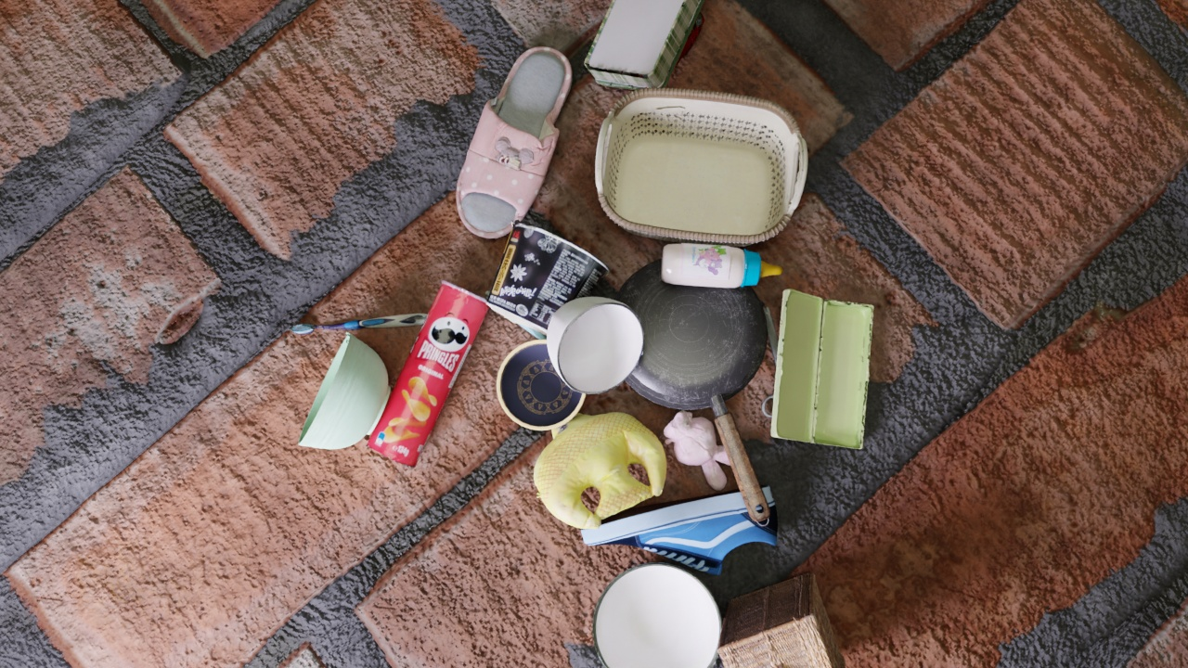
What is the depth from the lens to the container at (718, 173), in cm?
106.2
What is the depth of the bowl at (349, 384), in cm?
106.3
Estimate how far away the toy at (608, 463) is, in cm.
105.2
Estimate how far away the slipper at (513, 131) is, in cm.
112.7
